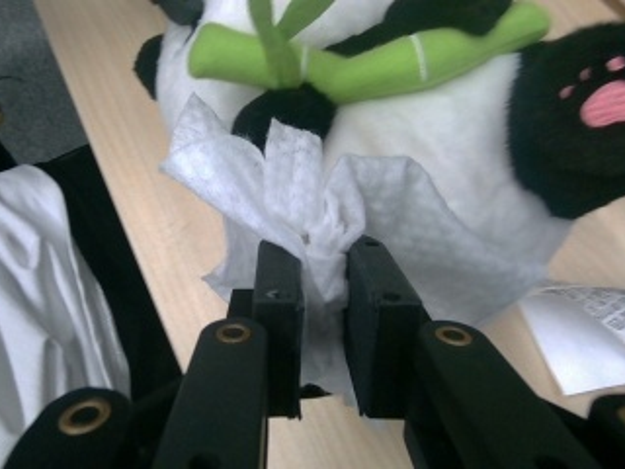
Between the white label tag at pixel x=594, y=331 and the crumpled white wipe at pixel x=276, y=176, the object deeper in the scene is the white label tag.
In the depth comparison of the spot at pixel x=391, y=444 and the spot at pixel x=444, y=88, the closer one is the spot at pixel x=444, y=88.
The estimated depth of the spot at pixel x=73, y=143 from the camera is 103.7 cm.
